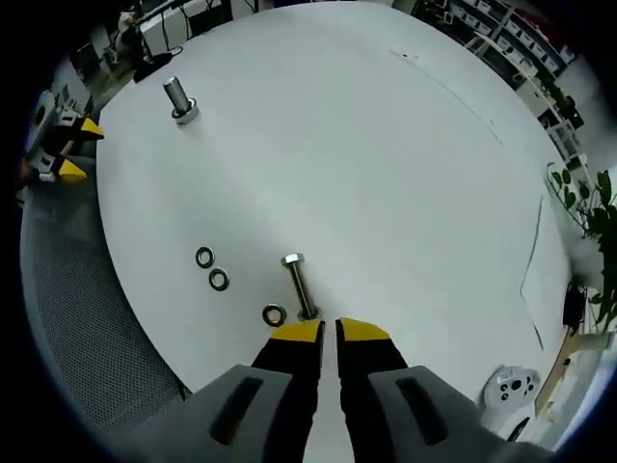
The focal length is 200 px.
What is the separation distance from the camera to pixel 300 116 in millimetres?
201

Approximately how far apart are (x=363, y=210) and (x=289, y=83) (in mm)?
198

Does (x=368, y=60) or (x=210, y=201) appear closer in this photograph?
(x=210, y=201)

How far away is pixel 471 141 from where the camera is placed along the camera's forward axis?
226mm

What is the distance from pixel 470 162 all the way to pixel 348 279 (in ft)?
0.757

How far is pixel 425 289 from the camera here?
0.166 m

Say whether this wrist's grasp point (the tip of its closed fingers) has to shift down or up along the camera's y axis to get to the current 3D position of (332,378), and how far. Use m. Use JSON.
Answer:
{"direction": "down", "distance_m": 0.072}

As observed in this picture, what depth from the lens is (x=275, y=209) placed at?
172mm

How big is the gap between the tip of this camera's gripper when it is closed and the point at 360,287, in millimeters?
40

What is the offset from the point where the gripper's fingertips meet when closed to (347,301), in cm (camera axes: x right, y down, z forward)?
(1.0, 0.3, 3.1)

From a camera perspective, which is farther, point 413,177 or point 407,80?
point 407,80

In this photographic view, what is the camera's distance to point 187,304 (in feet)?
0.472

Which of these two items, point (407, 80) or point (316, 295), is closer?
point (316, 295)

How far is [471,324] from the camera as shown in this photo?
160 millimetres

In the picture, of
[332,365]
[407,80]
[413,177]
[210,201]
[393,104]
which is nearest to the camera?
[332,365]

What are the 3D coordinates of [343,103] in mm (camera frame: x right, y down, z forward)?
(26, -153, 213)

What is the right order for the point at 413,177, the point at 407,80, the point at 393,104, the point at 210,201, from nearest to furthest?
the point at 210,201 → the point at 413,177 → the point at 393,104 → the point at 407,80

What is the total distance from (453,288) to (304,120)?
0.238 metres

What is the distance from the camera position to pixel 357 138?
0.654ft

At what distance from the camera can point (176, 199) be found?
166 mm

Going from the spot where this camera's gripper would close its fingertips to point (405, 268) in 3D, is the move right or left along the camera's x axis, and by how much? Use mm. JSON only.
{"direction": "right", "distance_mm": 63}

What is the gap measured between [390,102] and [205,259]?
0.283 meters

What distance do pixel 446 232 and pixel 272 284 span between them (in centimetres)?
17.5

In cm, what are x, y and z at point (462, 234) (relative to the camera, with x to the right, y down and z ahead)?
(15.2, 0.5, 18.4)

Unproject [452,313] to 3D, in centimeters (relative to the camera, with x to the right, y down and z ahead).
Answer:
(13.1, 8.5, 16.2)

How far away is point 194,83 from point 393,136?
31.4 cm

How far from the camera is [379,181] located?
0.188m
